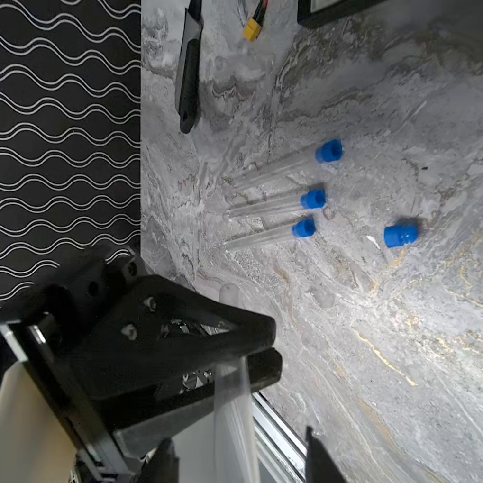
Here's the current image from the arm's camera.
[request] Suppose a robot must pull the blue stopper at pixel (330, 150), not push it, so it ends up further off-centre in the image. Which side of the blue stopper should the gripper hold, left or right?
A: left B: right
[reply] B
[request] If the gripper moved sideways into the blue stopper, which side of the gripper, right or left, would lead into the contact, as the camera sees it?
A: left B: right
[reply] B
